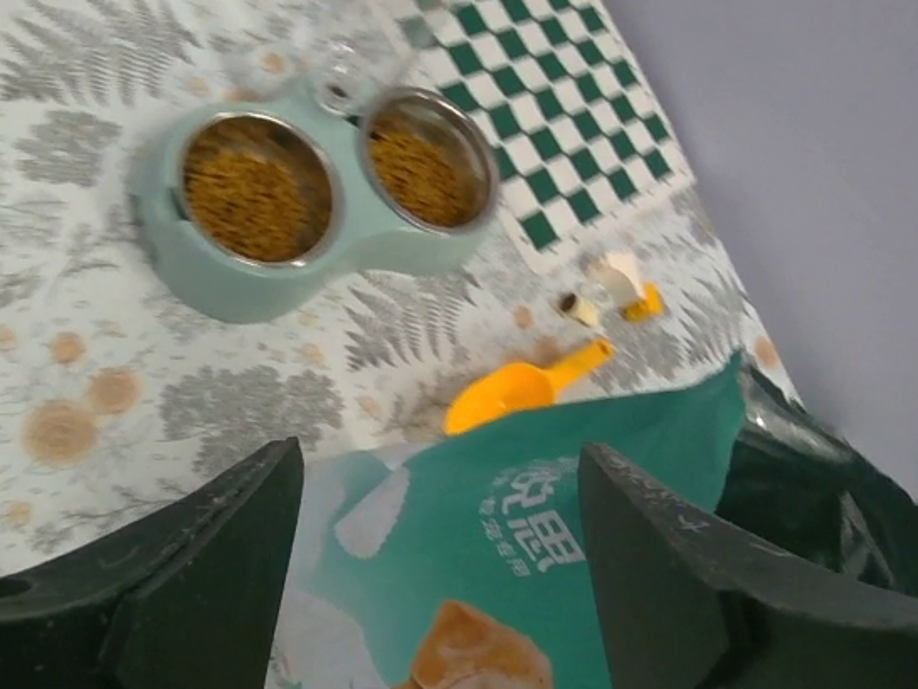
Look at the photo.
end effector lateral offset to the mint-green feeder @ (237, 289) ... 14.1 cm left.
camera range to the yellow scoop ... 58.6 cm.
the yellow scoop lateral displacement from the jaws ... 6.1 cm right.
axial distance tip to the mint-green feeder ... 27.5 cm.
